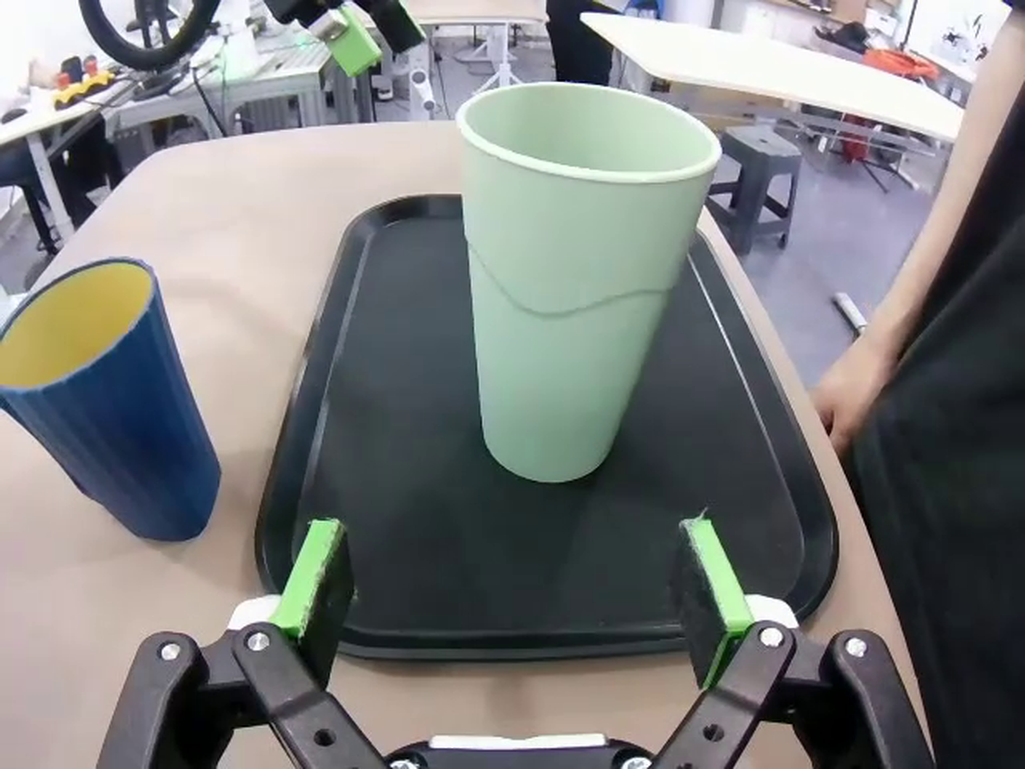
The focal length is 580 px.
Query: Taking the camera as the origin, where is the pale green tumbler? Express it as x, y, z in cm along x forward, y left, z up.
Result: 14.7, -2.0, 6.0
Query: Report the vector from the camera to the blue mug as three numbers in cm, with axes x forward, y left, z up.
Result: 15.7, 14.0, 0.5
